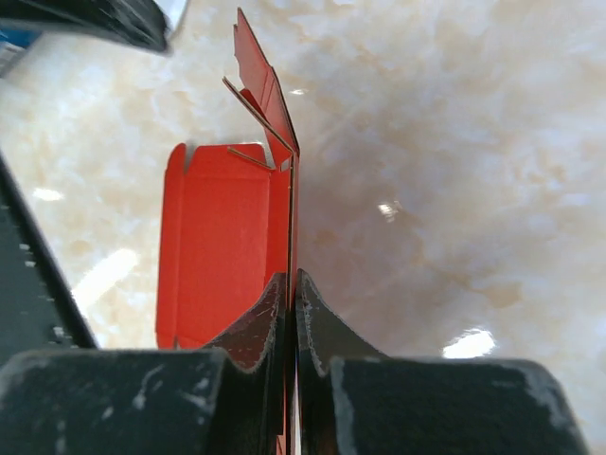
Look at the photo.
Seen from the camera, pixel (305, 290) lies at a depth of twelve centimetres.
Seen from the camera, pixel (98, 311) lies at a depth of thirty centimetres.
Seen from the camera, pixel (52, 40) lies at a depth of thirty-three centimetres.
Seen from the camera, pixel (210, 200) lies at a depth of twenty-six centimetres.
